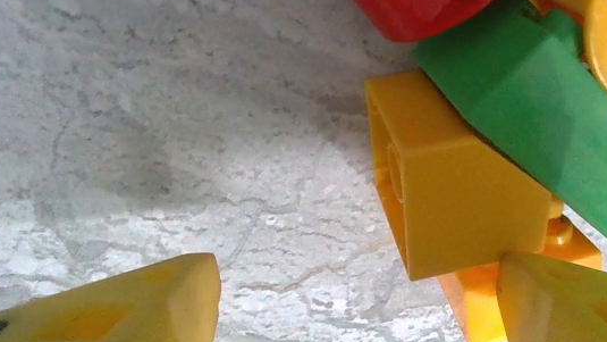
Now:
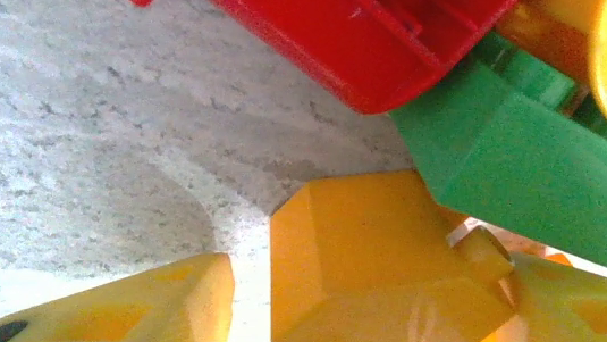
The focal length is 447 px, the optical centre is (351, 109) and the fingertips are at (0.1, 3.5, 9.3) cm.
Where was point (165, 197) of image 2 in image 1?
[226, 124]
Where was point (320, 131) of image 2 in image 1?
[370, 67]
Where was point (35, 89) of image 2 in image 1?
[123, 13]
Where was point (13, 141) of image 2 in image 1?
[97, 63]
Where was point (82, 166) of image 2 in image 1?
[156, 90]
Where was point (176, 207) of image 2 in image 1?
[235, 134]
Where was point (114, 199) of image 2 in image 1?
[180, 123]
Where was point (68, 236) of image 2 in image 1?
[136, 158]
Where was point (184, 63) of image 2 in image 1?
out of view
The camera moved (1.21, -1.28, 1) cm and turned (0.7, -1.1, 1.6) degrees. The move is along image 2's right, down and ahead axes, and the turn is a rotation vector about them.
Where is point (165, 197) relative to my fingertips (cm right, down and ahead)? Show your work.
Same point in image 1: (226, 124)
Lens distortion: small
With the camera's turn undone = (226, 124) rotated by (-0.7, 1.1, -1.6) degrees = (236, 133)
Disparity in x = 236 - 165 = 71 px
Pixels from centre = 236 - 351 = -115 px
Depth = (focal length * move right - pixels from centre * move ahead) / disparity = (447 * 1.21 - (-115) * 1) / 71 = (540.87 - (-115)) / 71 = 655.87 / 71 = 9.2 cm
Right of the camera = (x - centre x) * depth / focal length = (165 - 351) * 9.2 / 447 = -3.8 cm
Down from the camera = (y - centre y) * depth / focal length = (197 - 109) * 9.2 / 447 = 1.8 cm
Offset = (right, down, depth) - fingertips = (-3.8, 1.8, 9.2) - (0.1, 3.5, 9.3) = (-3.9, -1.7, -0.1) cm
Between the fingers? maybe
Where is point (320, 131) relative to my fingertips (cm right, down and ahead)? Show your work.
Same point in image 1: (370, 67)
Lens distortion: small
With the camera's turn undone = (370, 67) rotated by (-0.7, 1.1, -1.6) degrees = (377, 72)
Disparity in y = 72 - 131 = -59 px
Pixels from centre = 72 - 109 = -37 px
Depth = (focal length * move down - pixels from centre * move ahead) / disparity = (447 * (-1.28) - (-37) * 1) / (-59) = (-572.16 - (-37)) / (-59) = -535.16 / (-59) = 9.1 cm
Right of the camera = (x - centre x) * depth / focal length = (320 - 351) * 9.1 / 447 = -0.6 cm
Down from the camera = (y - centre y) * depth / focal length = (131 - 109) * 9.1 / 447 = 0.4 cm
Offset = (right, down, depth) - fingertips = (-0.6, 0.4, 9.1) - (0.1, 3.5, 9.3) = (-0.7, -3.1, -0.2) cm
Between the fingers? no
